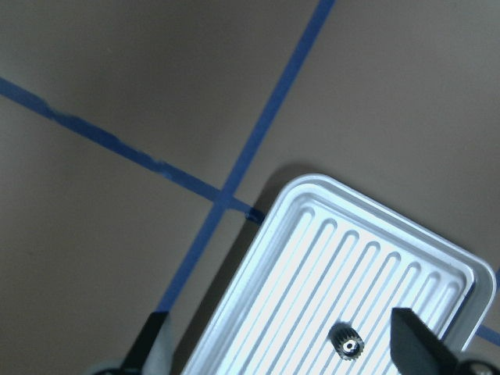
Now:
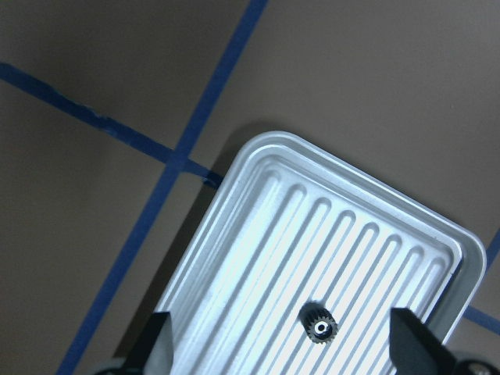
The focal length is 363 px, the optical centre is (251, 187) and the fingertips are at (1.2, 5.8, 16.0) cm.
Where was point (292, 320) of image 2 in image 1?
[323, 338]
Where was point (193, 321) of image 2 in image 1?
[235, 341]
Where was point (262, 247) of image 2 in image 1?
[297, 274]
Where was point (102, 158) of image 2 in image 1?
[159, 197]
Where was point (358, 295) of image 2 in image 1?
[382, 316]
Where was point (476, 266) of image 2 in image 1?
[486, 289]
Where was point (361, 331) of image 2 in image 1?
[384, 349]
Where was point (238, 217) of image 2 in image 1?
[277, 248]
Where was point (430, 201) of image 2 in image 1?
[447, 232]
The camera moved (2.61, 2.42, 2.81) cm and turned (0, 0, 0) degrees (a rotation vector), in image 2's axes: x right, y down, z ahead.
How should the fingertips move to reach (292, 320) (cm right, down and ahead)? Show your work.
Same point in image 1: (323, 338)
Lens distortion: small
Without the rotation = (323, 338) rotated by (0, 0, 0) degrees = (323, 338)
Parallax in x = 323 − 292 = 31 px
Pixels from centre = 323 − 251 = 72 px
Depth = (focal length × move right − pixels from centre × move ahead) ÷ parallax = (363 × 2.61 − 72 × 2.81) ÷ 31 = (947.43 − 202.32) ÷ 31 = 745.11 ÷ 31 = 24.0 cm
Right of the camera = (x − centre x) × depth ÷ focal length = (292 − 251) × 24.0 ÷ 363 = 2.7 cm
Down from the camera = (y − centre y) × depth ÷ focal length = (320 − 187) × 24.0 ÷ 363 = 8.8 cm
From the fingertips = (right, down, depth) − fingertips = (2.7, 8.8, 24.0) − (1.2, 5.8, 16.0) = (1.5, 3.0, 8.0) cm
Between the fingers? no
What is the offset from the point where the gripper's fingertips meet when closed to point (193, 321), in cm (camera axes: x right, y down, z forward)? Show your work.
Same point in image 1: (235, 341)
Lens distortion: small
Without the rotation = (235, 341) rotated by (0, 0, 0) degrees = (235, 341)
Parallax in x = 235 − 193 = 42 px
Pixels from centre = 235 − 251 = -16 px
Depth = (focal length × move right − pixels from centre × move ahead) ÷ parallax = (363 × 2.61 − (-16) × 2.81) ÷ 42 = (947.43 − (-44.96)) ÷ 42 = 992.39 ÷ 42 = 23.6 cm
Right of the camera = (x − centre x) × depth ÷ focal length = (193 − 251) × 23.6 ÷ 363 = -3.8 cm
Down from the camera = (y − centre y) × depth ÷ focal length = (321 − 187) × 23.6 ÷ 363 = 8.7 cm
From the fingertips = (right, down, depth) − fingertips = (-3.8, 8.7, 23.6) − (1.2, 5.8, 16.0) = (-5.0, 2.9, 7.6) cm
Between the fingers? no
